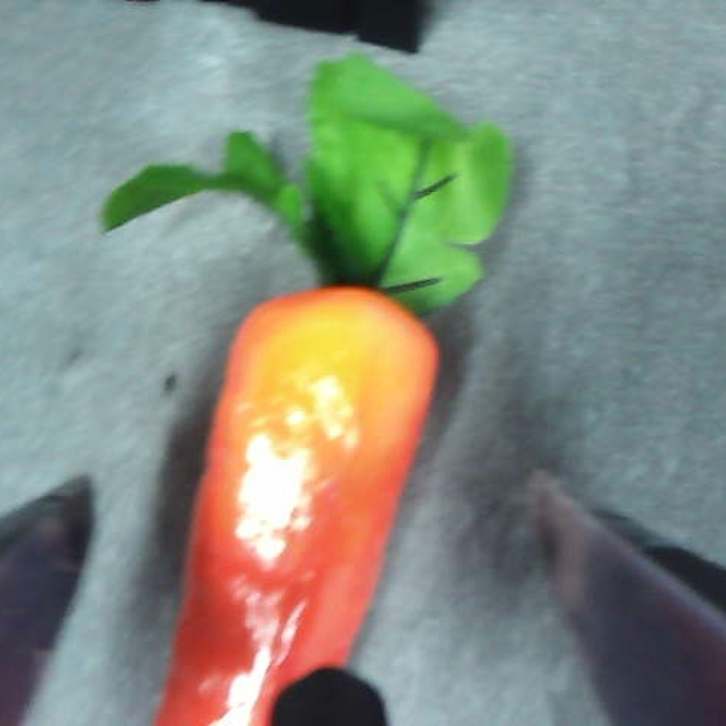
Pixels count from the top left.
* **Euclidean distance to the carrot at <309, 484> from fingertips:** 1.5 cm
